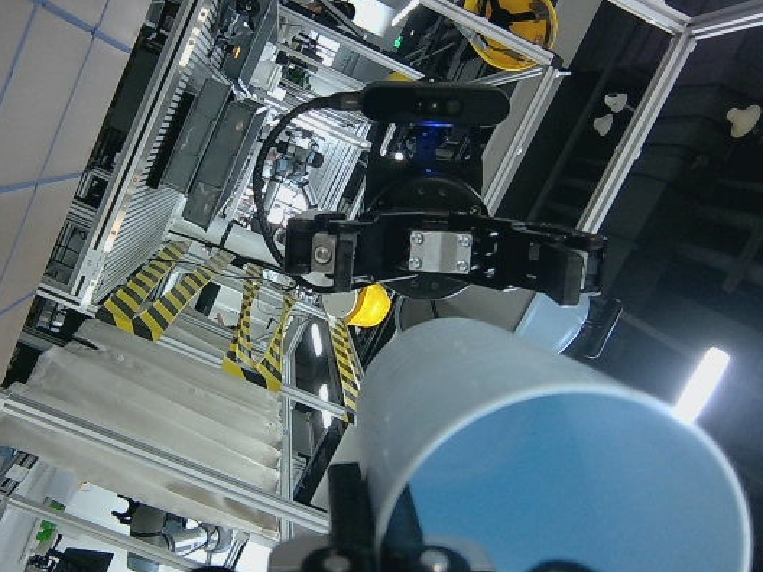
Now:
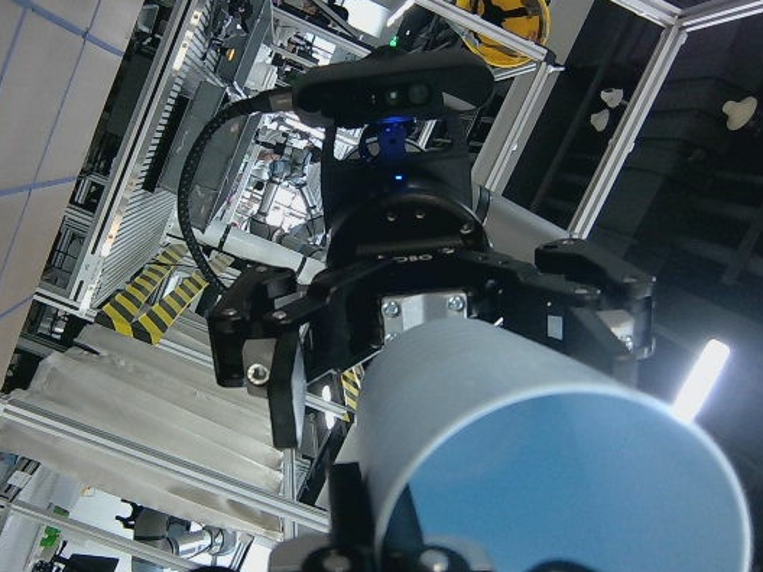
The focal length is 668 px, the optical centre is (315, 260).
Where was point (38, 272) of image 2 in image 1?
[42, 267]
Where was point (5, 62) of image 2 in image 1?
[14, 58]
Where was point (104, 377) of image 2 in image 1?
[104, 373]
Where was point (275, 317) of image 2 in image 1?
moved
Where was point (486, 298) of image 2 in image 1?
moved
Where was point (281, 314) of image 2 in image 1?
moved
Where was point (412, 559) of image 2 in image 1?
on the gripper
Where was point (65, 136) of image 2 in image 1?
[72, 132]
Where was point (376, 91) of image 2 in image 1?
moved
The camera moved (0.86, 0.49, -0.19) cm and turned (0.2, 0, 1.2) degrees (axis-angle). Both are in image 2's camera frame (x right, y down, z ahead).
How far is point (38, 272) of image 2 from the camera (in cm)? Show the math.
Match in image 1: (42, 267)
Lens distortion: small
Corrected for the turn = (42, 267) rotated by (-0.2, 0, -1.2) degrees = (42, 275)
Disparity in x = 42 − 38 = 4 px, too small to triangulate
Depth by eye ≈ 125.9 cm
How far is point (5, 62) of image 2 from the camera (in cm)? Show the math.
Match in image 1: (14, 58)
Lens distortion: small
Corrected for the turn = (14, 58) rotated by (-0.2, 0, -1.2) degrees = (10, 67)
Disparity in x = 10 − 5 = 5 px, too small to triangulate
Depth by eye ≈ 75.2 cm
